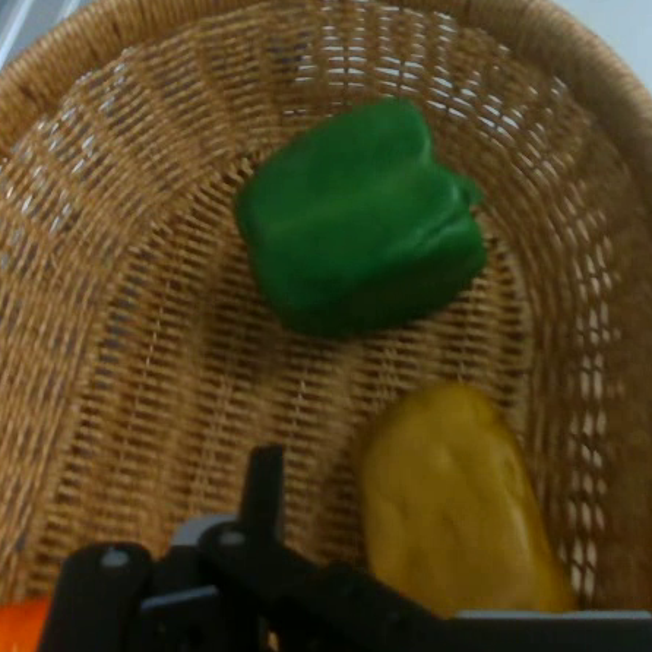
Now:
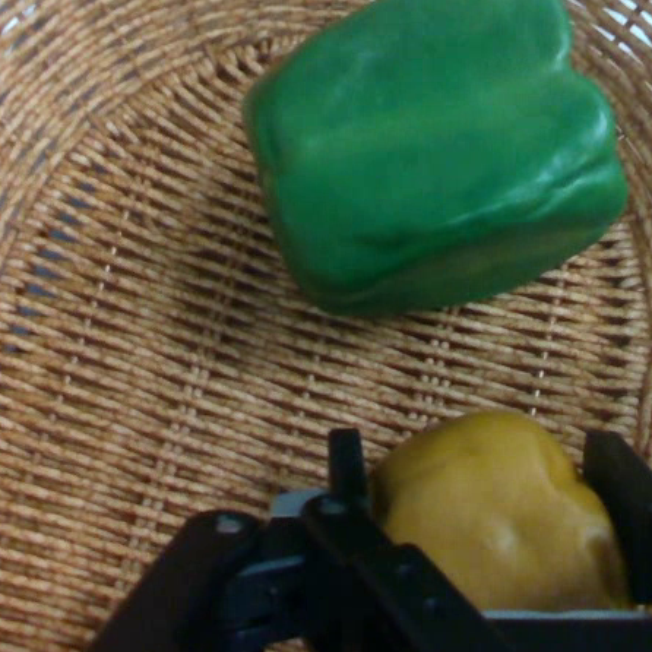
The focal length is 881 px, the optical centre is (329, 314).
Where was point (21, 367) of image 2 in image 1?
[106, 396]
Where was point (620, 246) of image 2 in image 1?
[511, 270]
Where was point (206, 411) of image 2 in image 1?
[232, 414]
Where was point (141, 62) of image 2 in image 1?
[170, 178]
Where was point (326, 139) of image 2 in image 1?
[281, 223]
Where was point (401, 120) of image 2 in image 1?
[327, 206]
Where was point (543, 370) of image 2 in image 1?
[462, 362]
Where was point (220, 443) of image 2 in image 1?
[243, 435]
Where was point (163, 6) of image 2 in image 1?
[182, 138]
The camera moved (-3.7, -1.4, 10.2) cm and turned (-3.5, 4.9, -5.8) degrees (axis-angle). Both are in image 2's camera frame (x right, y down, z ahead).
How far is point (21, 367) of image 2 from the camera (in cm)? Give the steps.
In image 1: (106, 396)
Lens distortion: small
Without the rotation = (106, 396) rotated by (3.5, -4.9, 5.8) degrees = (20, 316)
Shift in y = 316 - 367 = -51 px
Pixels from centre = 316 - 314 = 2 px
Depth = (focal length * move down - pixels from centre * move ahead) / shift = (881 * (-1.4) - 2 * 10.2) / (-51) = (-1233.4 - 20.4) / (-51) = -1253.8 / (-51) = 24.6 cm
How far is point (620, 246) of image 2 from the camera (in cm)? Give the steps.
In image 1: (511, 270)
Lens distortion: small
Without the rotation = (511, 270) rotated by (3.5, -4.9, 5.8) degrees = (440, 232)
Shift in x = 440 - 620 = -180 px
Pixels from centre = 440 - 329 = 111 px
Depth = (focal length * move right - pixels from centre * move ahead) / shift = (881 * (-3.7) - 111 * 10.2) / (-180) = (-3259.7 - 1132.2) / (-180) = -4391.9 / (-180) = 24.4 cm
